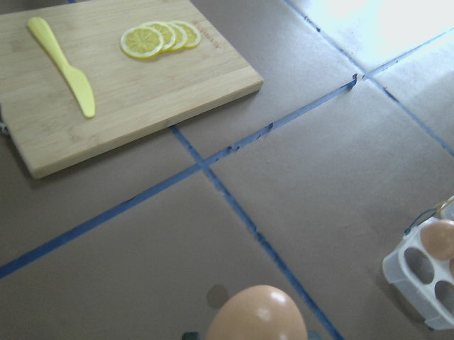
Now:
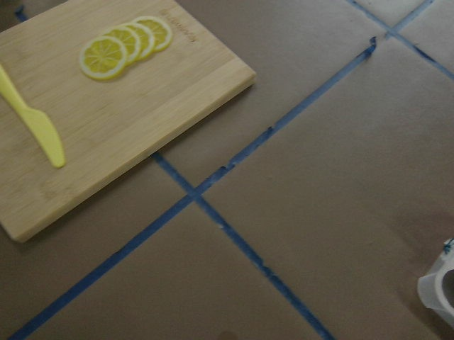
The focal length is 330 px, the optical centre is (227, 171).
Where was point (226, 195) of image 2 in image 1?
[231, 169]
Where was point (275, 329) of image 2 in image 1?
[266, 280]
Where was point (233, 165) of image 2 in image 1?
[238, 147]
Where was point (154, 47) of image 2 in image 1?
[185, 44]
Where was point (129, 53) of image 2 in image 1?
[165, 43]
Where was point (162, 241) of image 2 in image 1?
[173, 195]
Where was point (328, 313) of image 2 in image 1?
[310, 275]
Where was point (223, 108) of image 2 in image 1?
[233, 102]
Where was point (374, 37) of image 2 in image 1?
[356, 75]
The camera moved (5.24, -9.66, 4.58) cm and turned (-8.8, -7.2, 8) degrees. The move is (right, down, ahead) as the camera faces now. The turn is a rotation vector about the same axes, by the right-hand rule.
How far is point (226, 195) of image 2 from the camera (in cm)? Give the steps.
In image 1: (231, 169)
Lens distortion: small
Without the rotation = (231, 169) rotated by (8.8, 7.2, -8) degrees = (269, 114)
Shift in y = 114 - 195 = -81 px
Pixels from centre = 114 - 171 = -57 px
Depth = (focal length · move down - pixels from centre · move ahead) / shift = (330 · (-9.66) - (-57) · 4.58) / (-81) = (-3187.8 - (-261.06)) / (-81) = -2926.74 / (-81) = 36.1 cm
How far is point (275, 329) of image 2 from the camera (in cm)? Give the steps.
In image 1: (266, 280)
Lens distortion: small
Without the rotation = (266, 280) rotated by (8.8, 7.2, -8) degrees = (318, 219)
Shift in y = 219 - 329 = -110 px
Pixels from centre = 219 - 171 = 48 px
Depth = (focal length · move down - pixels from centre · move ahead) / shift = (330 · (-9.66) - 48 · 4.58) / (-110) = (-3187.8 - 219.84) / (-110) = -3407.64 / (-110) = 31.0 cm
